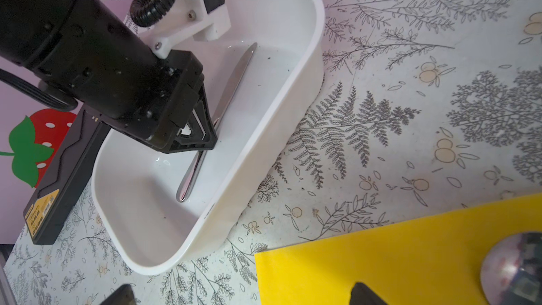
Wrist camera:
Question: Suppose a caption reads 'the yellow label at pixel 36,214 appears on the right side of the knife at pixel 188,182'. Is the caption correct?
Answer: no

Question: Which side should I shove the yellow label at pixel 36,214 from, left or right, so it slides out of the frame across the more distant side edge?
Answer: left

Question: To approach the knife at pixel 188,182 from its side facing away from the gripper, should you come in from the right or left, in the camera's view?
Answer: left

